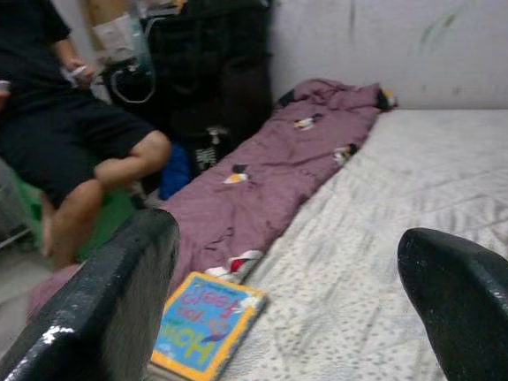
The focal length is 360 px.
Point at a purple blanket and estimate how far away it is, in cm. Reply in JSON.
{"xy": [239, 207], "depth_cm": 89.0}
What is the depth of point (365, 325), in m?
0.552
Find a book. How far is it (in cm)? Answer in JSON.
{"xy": [209, 314], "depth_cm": 61.0}
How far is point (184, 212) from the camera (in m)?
0.919
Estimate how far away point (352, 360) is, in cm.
50.5
